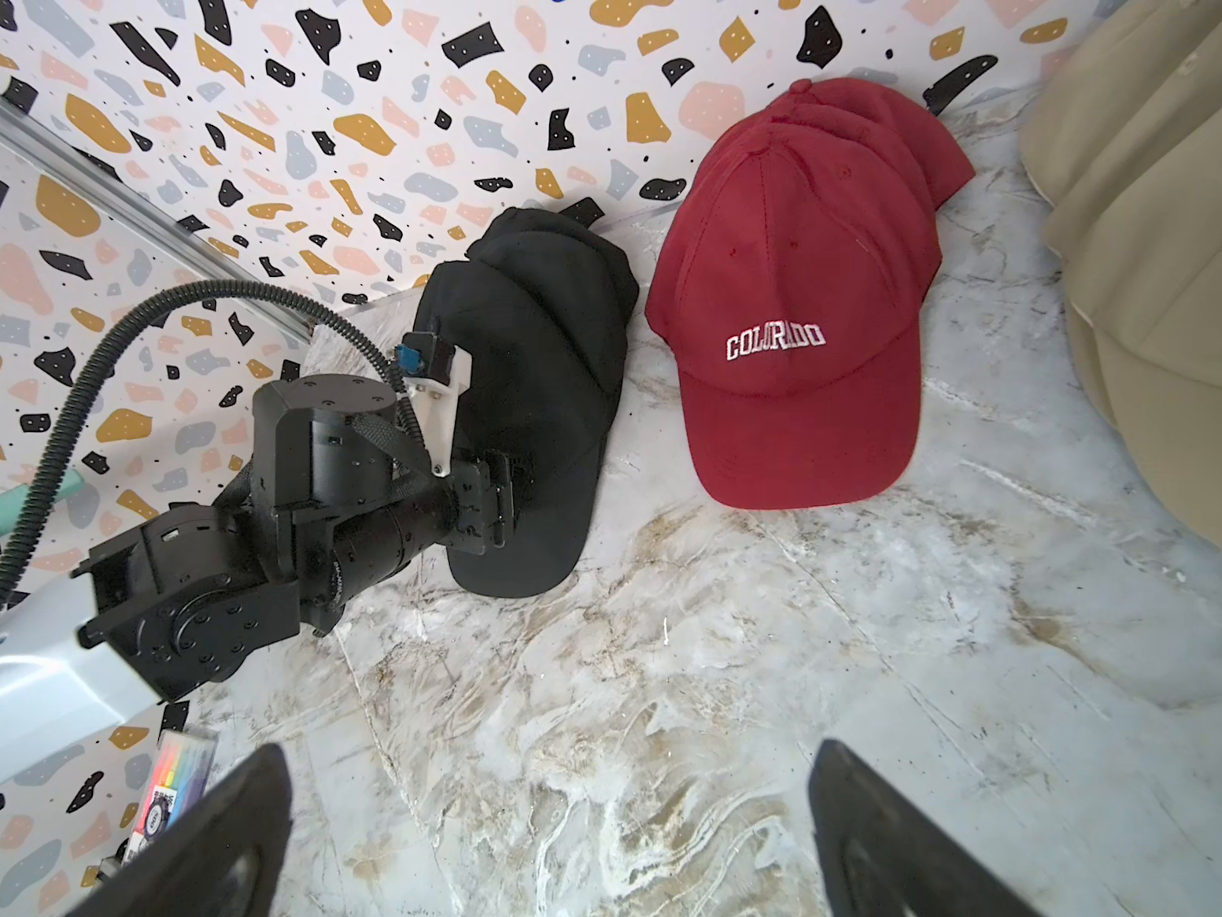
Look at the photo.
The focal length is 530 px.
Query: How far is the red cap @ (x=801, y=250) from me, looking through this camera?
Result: 353mm
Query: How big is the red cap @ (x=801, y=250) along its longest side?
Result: 311mm
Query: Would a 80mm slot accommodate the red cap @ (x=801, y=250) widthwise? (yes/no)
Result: No
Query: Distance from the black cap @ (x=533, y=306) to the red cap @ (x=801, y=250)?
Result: 201mm
